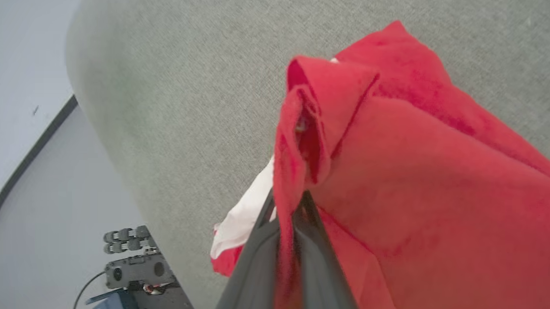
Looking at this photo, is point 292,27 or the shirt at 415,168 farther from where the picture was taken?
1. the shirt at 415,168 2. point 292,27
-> 2
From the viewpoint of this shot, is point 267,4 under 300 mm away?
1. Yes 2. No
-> 1
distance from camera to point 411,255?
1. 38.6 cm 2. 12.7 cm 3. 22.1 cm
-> 2
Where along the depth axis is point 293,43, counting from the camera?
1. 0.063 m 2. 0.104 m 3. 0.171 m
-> 3
